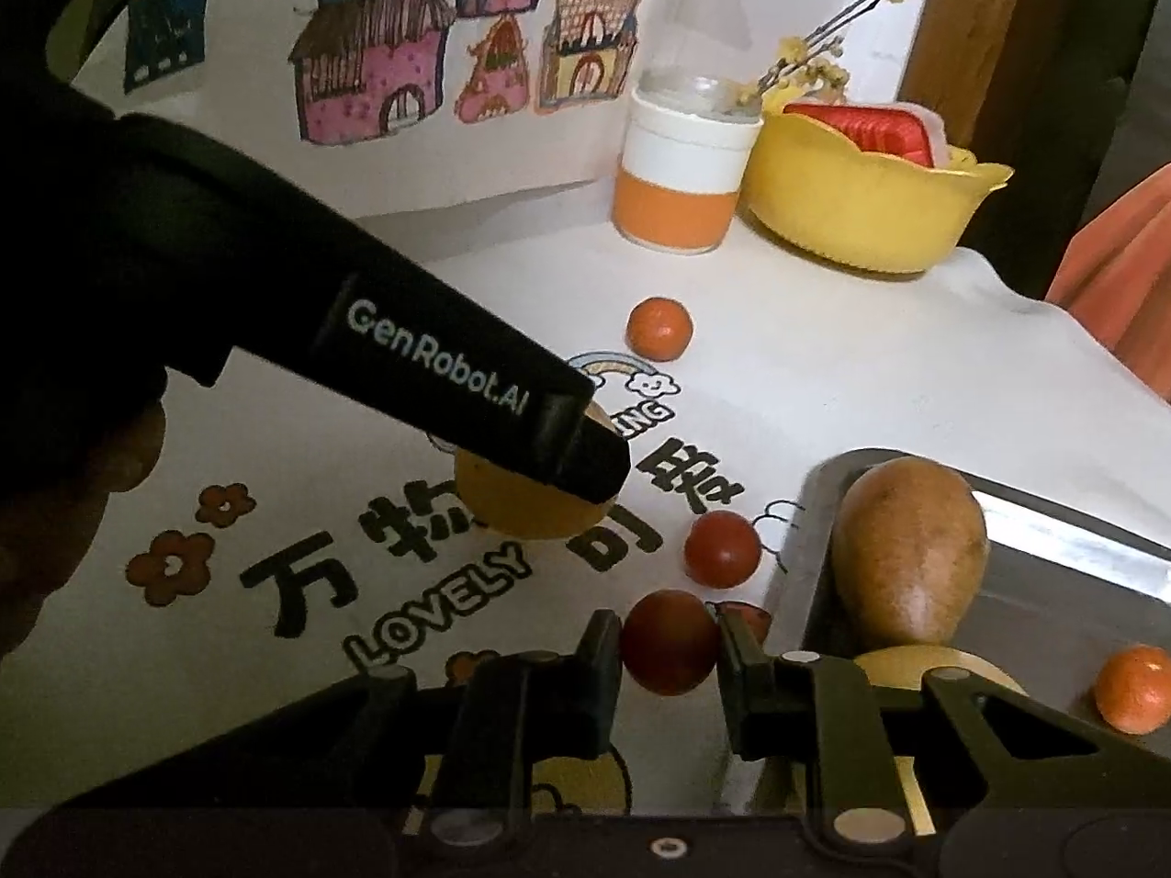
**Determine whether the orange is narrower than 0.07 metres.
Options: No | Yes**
Yes

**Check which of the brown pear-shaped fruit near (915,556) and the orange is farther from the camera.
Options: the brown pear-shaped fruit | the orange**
the orange

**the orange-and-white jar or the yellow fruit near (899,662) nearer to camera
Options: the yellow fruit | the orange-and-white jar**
the yellow fruit

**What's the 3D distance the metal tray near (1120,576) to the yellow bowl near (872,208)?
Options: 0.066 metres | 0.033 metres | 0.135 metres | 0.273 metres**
0.273 metres

